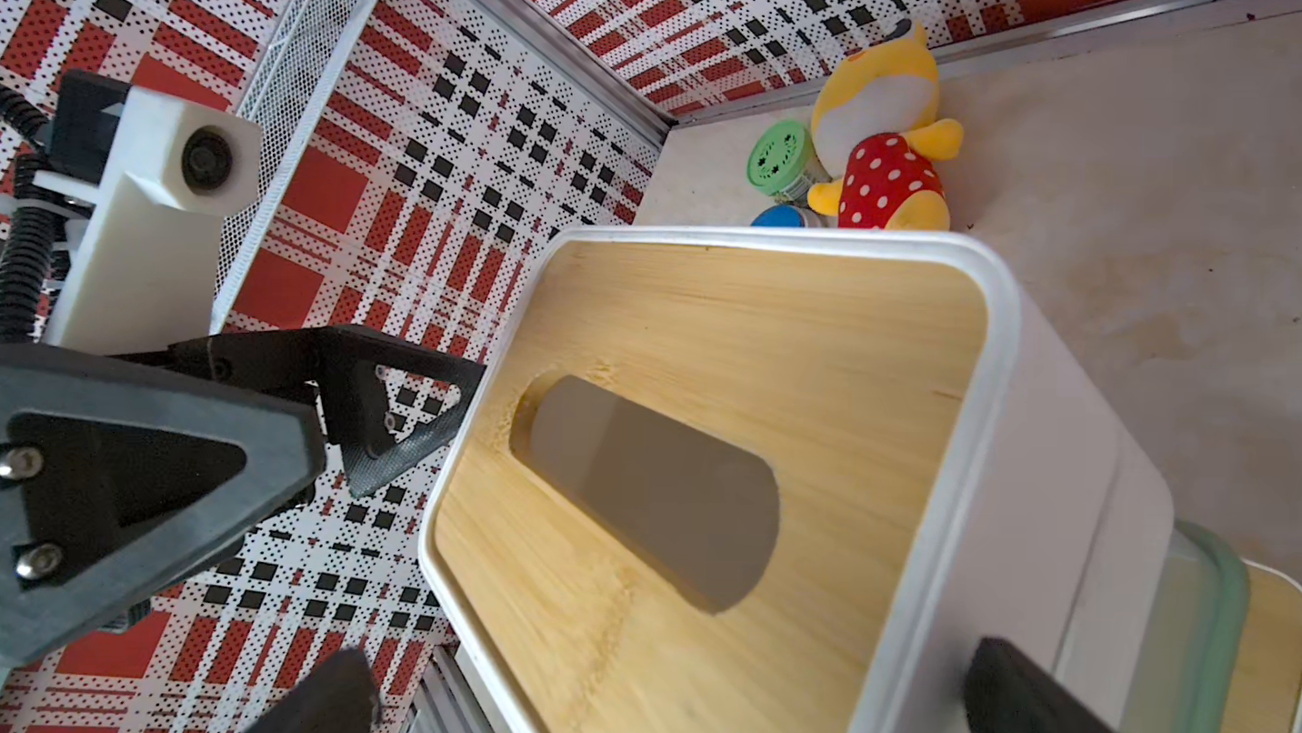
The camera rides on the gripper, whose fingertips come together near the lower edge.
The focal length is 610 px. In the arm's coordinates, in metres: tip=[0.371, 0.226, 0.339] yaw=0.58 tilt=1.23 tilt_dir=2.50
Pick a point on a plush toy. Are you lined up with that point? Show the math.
Plush toy: pixel (881, 156)
Where the gripper would land if it went straight down: (741, 706)
Gap right in the picture ≈ -0.014 m (as if seen from straight overhead; perspective puts the point's pixel right of the landing spot)
Gap up in the picture ≈ 0.363 m
Picture right, in the arm's axes = (cos(yaw), sin(yaw)) = (cos(0.58), sin(0.58)) = (0.836, 0.548)
Picture up, in the arm's axes = (-sin(yaw), cos(yaw)) = (-0.548, 0.836)
Move = gap right × picture right + gap up × picture up = -0.014 × (0.836, 0.548) + 0.363 × (-0.548, 0.836) = (-0.211, 0.296) m
Goal = tip + move = (0.371, 0.226) + (-0.211, 0.296) = (0.160, 0.522) m
Length of the move = √((-0.211)² + 0.296²) = 0.364 m
Lined up (within 0.02 m)? 0.364 ≥ 0.02, so no
